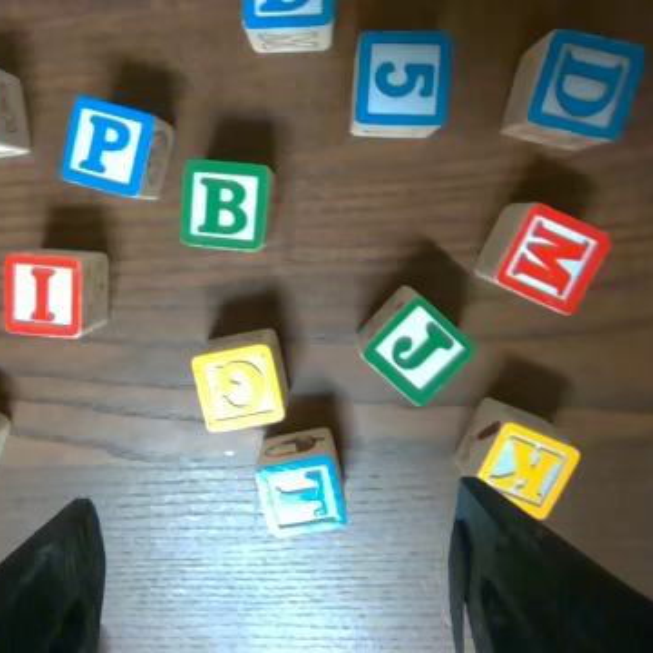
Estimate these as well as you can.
**Which way in the onboard image, up or down, gets the tool pointing at the green-edged cube near x=224, y=187?**
up

**Current distance from fingertips to the yellow-faced cube near x=240, y=374?**
about 4.9 inches

**How far must the jaws travel forward to reach the level of the green-edged cube near x=224, y=187?**
about 5.4 inches

